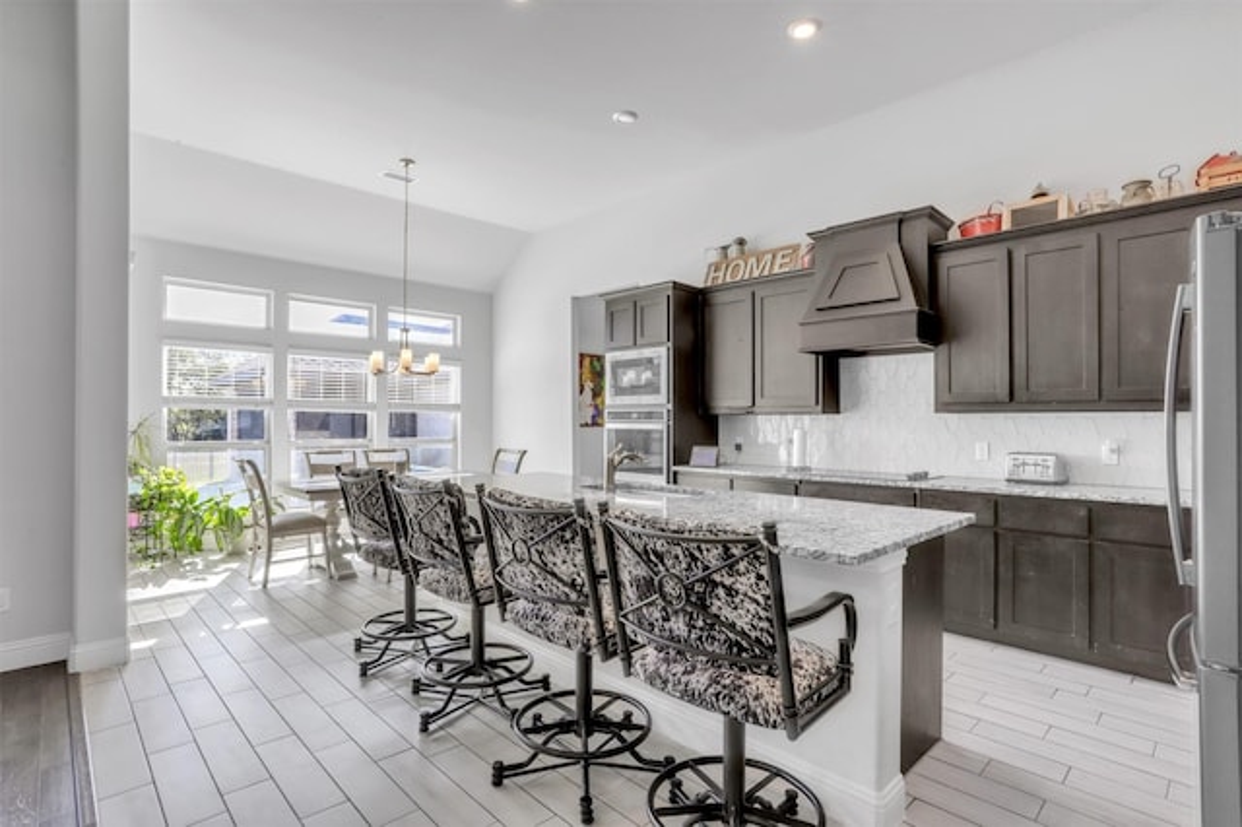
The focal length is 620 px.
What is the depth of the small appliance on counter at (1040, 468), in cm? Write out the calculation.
Endpoints: (1005, 467), (1067, 469)
Physical size ≈ 37.5 cm
Size in pixels = sqrt((1067 - 1005)^2 + (469 - 467)^2) = 62 px
Distance = focal length * physical size / size in pixels = 620 * 37.5 / 62 = 375.0 cm
